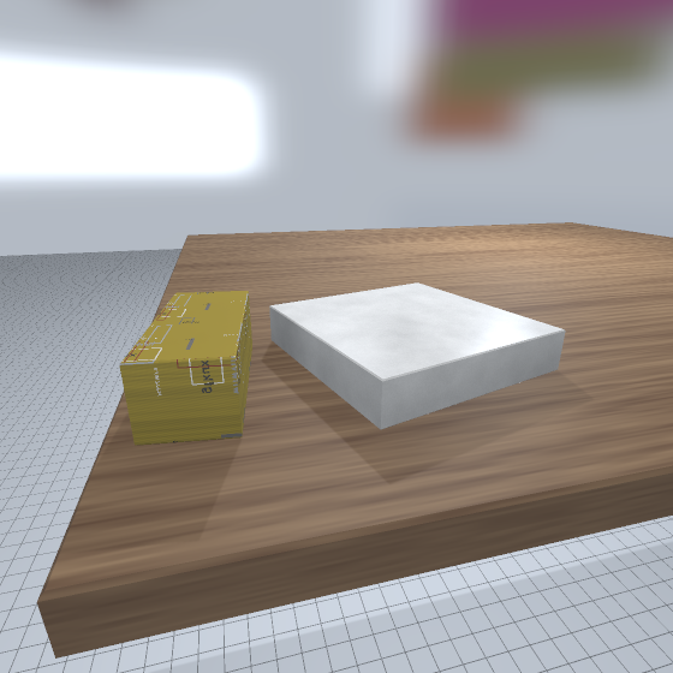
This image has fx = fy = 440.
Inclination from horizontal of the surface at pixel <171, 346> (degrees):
0
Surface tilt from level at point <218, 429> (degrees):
90
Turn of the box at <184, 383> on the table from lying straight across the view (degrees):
82
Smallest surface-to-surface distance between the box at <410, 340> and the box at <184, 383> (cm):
1.7
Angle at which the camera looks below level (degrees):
21
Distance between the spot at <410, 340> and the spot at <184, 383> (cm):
13.0
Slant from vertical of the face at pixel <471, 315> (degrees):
90
